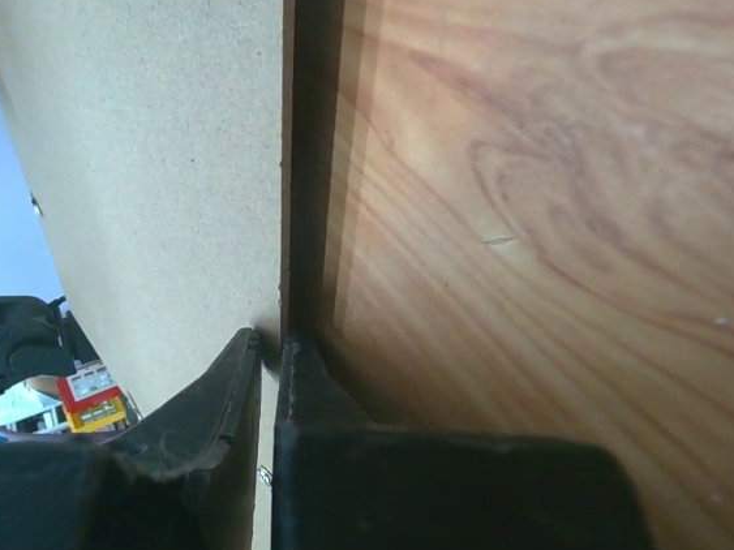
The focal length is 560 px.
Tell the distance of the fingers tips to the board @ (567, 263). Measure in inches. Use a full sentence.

The board @ (567, 263) lies roughly 3.7 inches from the fingertips.

